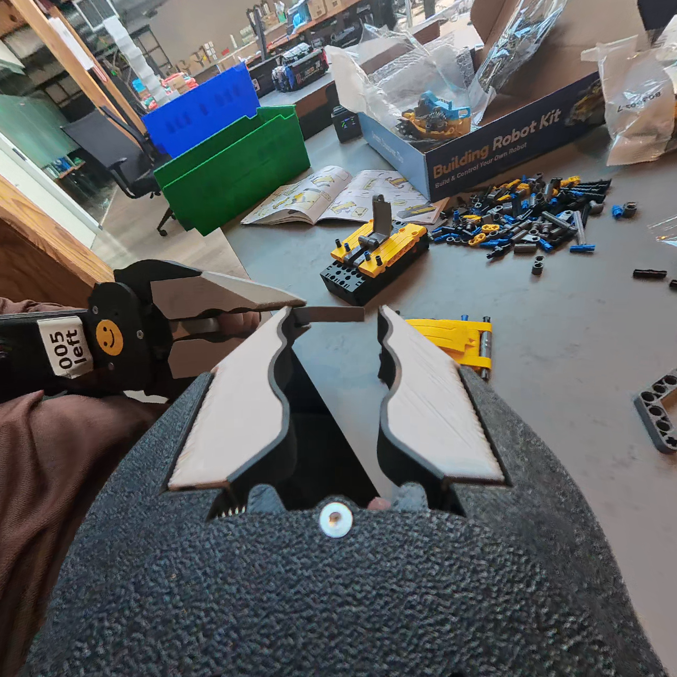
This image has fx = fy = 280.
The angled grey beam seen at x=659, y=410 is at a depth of 6 inches.
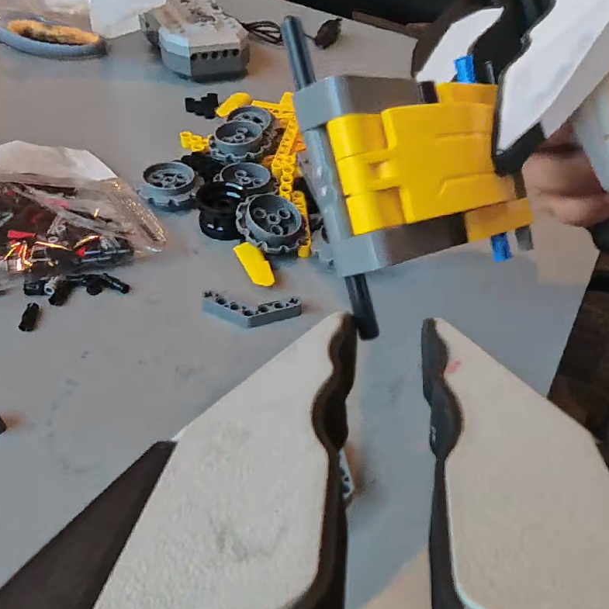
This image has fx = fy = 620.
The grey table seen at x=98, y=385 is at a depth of 12 inches.
